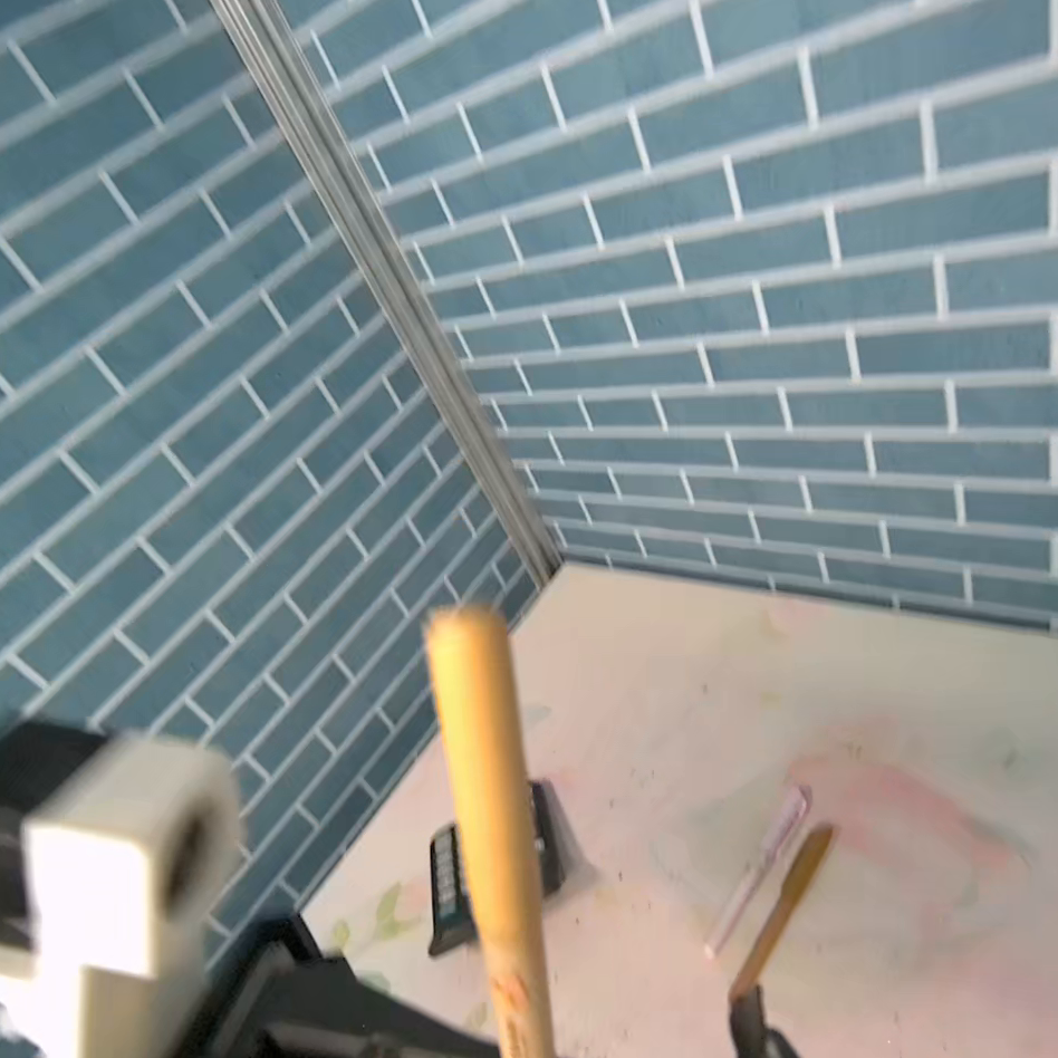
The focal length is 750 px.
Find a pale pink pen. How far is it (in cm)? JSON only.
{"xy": [799, 792], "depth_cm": 59.4}
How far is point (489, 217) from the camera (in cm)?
64.9
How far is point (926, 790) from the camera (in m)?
0.559
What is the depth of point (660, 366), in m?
0.653
